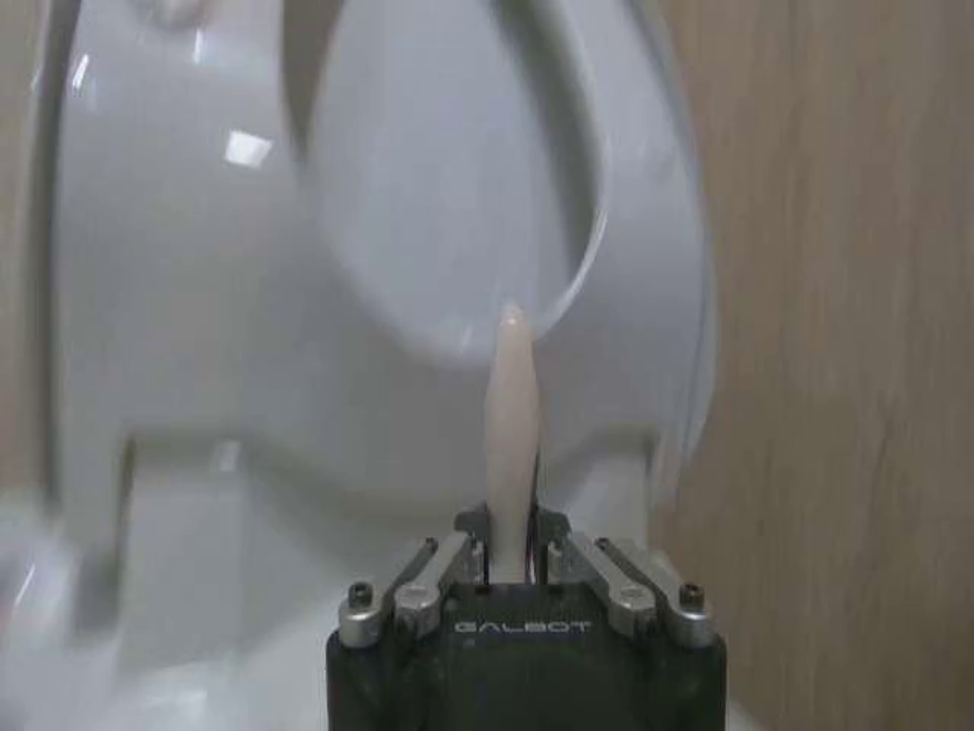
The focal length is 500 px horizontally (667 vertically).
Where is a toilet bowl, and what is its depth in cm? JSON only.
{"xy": [306, 197], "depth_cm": 26.2}
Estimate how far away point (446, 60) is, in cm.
39.5
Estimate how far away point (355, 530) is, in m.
0.286
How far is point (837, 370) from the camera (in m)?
0.562
